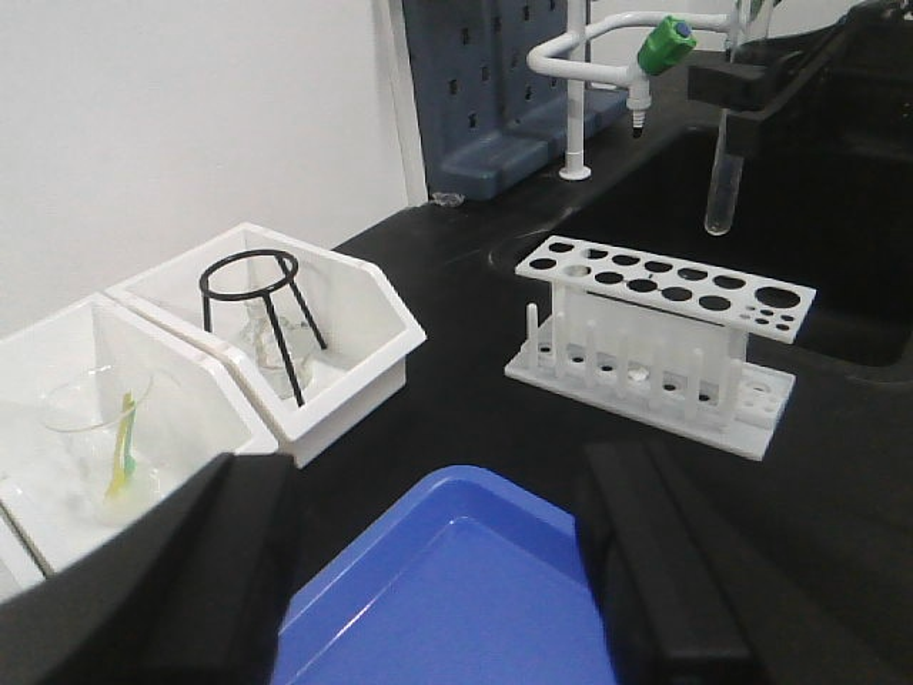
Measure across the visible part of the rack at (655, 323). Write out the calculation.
Physical span ≈ 13.5 cm
Edges: (634, 417), (670, 259)
Span in pixels = √((670 - 634)² + (417 - 259)²) = 162 px
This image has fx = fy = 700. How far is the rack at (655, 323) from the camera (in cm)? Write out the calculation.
Distance = focal length · physical span / span in pixels = 700 · 13.5 / 162 = 58.3 cm
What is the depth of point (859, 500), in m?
0.493
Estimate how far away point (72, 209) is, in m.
0.641
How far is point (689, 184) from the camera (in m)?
1.136
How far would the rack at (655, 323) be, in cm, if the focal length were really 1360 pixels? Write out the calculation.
Distance = focal length · physical span / span in pixels = 1360 · 13.5 / 162 = 113.3 cm
